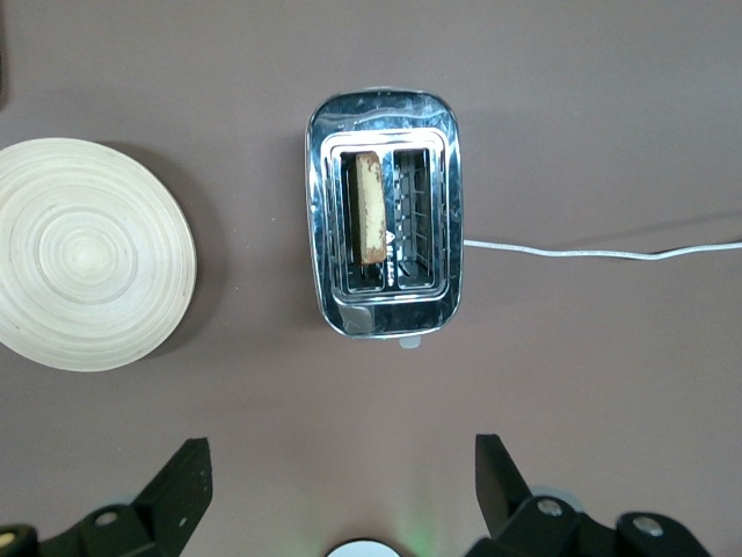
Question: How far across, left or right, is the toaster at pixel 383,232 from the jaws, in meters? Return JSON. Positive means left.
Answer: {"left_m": -0.022}

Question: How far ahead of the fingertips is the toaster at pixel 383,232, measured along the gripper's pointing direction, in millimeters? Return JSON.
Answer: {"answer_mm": 252}

